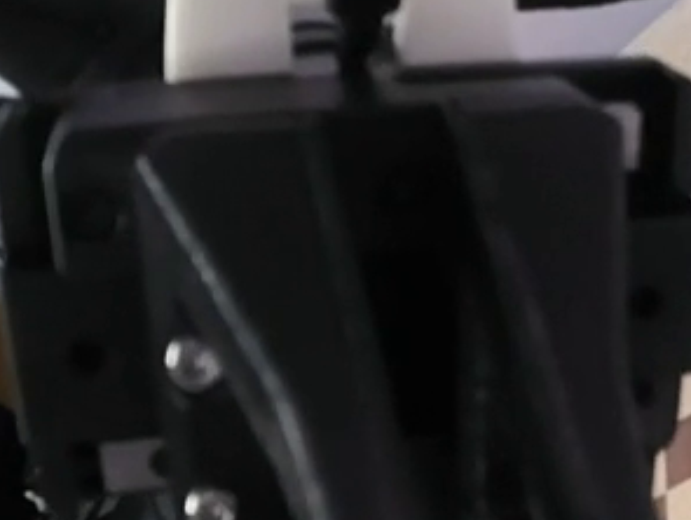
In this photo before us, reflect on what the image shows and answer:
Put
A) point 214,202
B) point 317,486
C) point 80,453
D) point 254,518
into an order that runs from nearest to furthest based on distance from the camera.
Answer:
1. point 317,486
2. point 214,202
3. point 254,518
4. point 80,453

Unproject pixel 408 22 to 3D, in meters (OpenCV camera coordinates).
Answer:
(0.009, -0.033, 0.163)

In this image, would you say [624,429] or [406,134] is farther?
[406,134]

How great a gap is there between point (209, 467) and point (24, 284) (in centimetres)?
3.4

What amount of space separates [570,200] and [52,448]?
84mm

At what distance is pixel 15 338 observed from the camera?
15.7 cm

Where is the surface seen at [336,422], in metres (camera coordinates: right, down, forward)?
(-0.001, 0.015, 0.108)

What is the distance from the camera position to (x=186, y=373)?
0.459 ft

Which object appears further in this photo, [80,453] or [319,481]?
[80,453]

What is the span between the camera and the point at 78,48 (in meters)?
0.22

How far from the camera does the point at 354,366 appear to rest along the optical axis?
112 millimetres

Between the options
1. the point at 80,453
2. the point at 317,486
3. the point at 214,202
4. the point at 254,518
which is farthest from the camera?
the point at 80,453

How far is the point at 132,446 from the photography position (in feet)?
0.56

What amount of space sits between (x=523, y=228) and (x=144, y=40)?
0.375 ft

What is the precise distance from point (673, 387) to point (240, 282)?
8.6 cm

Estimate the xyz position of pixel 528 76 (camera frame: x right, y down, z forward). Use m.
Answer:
(0.025, -0.025, 0.163)

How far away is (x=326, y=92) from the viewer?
15.2 cm

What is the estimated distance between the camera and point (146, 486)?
176mm

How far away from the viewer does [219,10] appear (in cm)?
16.5

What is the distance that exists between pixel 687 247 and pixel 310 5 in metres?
0.06

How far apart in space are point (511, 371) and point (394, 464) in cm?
1.8

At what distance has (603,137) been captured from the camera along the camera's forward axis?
0.452 feet
